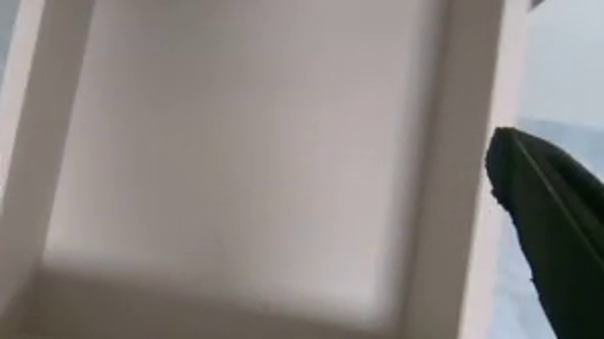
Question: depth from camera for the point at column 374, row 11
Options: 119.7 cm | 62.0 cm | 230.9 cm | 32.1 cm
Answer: 62.0 cm

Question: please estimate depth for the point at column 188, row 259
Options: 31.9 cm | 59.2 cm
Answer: 59.2 cm

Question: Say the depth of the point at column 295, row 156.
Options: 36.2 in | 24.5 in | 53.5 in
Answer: 24.5 in

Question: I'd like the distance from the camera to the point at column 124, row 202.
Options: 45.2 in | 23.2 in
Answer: 23.2 in

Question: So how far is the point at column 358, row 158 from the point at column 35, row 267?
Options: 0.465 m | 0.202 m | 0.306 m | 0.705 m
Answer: 0.306 m

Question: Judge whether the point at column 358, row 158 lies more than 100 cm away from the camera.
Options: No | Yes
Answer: No

